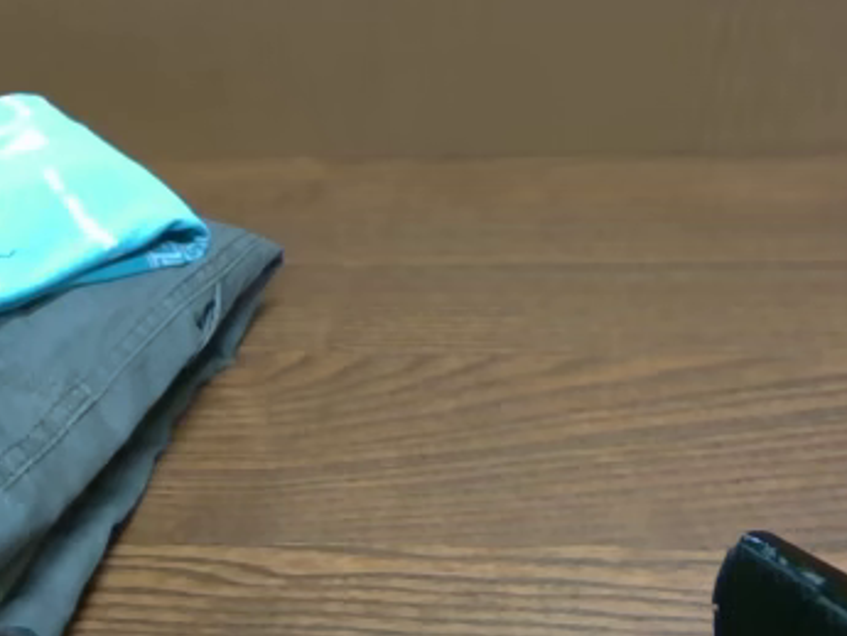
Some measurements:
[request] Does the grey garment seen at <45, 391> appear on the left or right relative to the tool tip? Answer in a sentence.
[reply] To grasp the grey garment seen at <45, 391>, the jaws have to slide left.
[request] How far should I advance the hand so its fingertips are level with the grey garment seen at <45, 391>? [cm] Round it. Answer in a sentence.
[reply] Measured along the approach axis, the fingertips are short of the grey garment seen at <45, 391> by 17cm.
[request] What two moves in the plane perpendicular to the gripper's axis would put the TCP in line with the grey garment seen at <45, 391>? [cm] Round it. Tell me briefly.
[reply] Go 11cm left and 9cm down.
